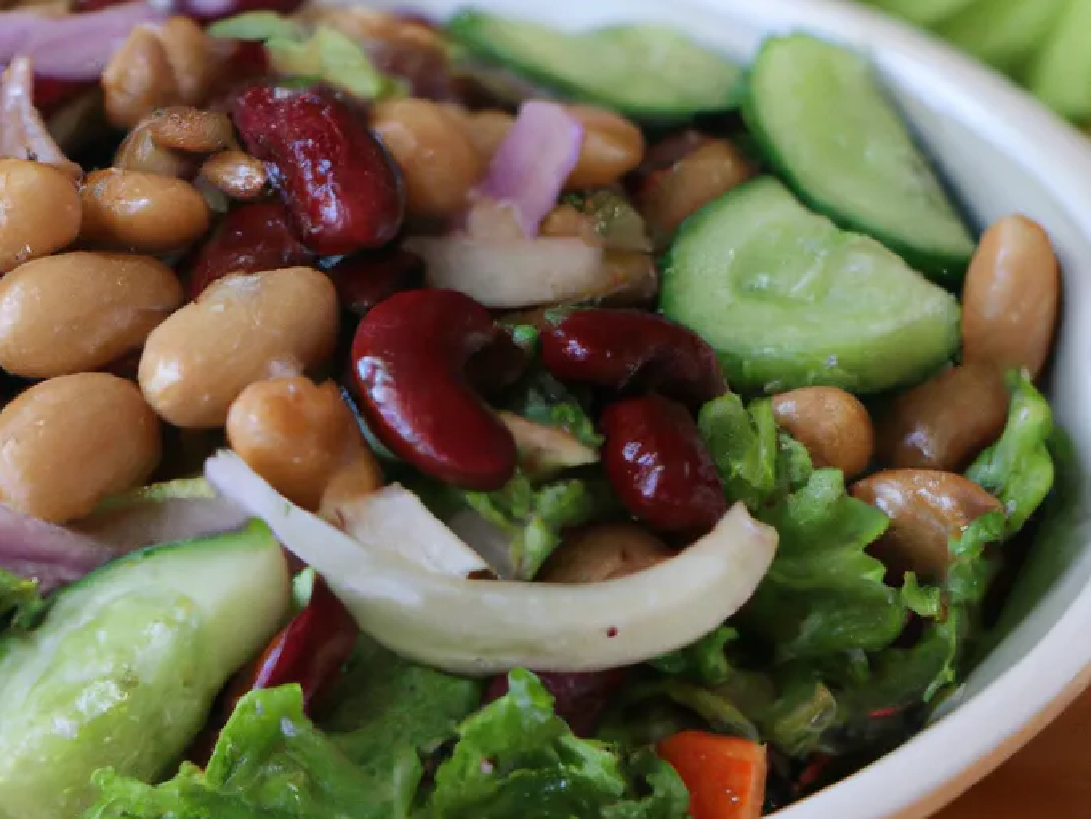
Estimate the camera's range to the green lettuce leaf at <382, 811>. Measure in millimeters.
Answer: I'd estimate 148 millimeters.
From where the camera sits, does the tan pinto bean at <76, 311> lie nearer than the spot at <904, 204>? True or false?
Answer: true
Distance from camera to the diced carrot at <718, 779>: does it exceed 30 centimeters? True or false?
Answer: false
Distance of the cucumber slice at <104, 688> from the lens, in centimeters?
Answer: 14.8 centimeters.
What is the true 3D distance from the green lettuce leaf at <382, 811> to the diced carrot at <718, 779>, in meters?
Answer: About 0.027 meters, straight-line.
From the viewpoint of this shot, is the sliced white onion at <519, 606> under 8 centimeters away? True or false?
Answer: false
